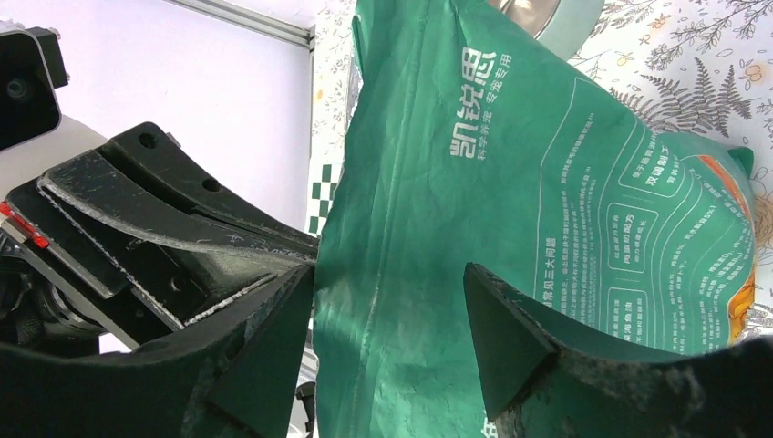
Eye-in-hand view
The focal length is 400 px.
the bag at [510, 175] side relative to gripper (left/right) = right
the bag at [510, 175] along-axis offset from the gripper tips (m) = 0.021
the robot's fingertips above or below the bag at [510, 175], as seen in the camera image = below
